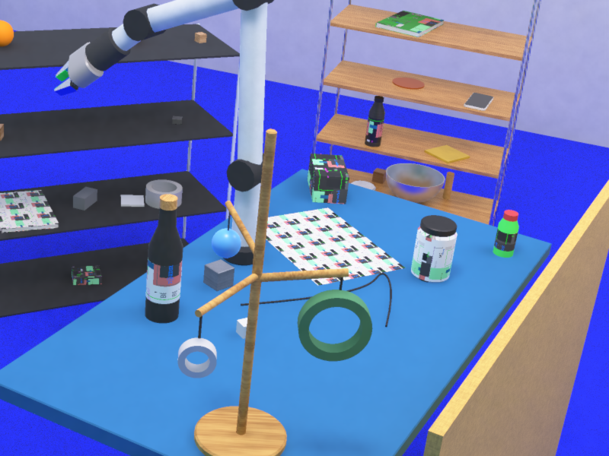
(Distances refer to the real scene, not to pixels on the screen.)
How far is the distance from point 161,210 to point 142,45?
1.32 metres

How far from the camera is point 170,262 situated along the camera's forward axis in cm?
188.8

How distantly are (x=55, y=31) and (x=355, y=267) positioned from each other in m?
1.37

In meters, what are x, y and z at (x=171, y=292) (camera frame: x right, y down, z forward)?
(-0.231, 0.112, 1.916)

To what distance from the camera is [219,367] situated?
1.83 metres

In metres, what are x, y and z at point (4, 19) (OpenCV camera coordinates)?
(-1.499, -1.046, 5.502)

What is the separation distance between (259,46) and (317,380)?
615 mm

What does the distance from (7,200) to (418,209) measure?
1314mm

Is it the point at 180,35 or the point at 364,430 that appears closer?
the point at 364,430

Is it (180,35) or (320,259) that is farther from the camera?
(180,35)

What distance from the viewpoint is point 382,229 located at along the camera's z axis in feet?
7.82

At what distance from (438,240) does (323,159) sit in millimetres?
486

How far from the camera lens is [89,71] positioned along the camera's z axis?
2197 millimetres

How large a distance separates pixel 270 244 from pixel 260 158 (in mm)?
236

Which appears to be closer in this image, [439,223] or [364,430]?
[364,430]

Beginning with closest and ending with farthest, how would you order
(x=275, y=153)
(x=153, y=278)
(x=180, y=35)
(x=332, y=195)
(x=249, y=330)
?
(x=249, y=330) → (x=153, y=278) → (x=332, y=195) → (x=180, y=35) → (x=275, y=153)

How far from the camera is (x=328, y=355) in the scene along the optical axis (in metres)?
1.58

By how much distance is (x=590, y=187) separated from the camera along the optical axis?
14.629 ft

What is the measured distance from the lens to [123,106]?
10.905 ft

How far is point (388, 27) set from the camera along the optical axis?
3361 millimetres

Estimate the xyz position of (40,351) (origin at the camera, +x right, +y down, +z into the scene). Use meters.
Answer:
(-0.436, 0.205, 1.818)

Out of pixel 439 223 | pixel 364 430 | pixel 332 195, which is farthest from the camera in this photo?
pixel 332 195

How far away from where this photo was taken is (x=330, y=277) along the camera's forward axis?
154.1 centimetres
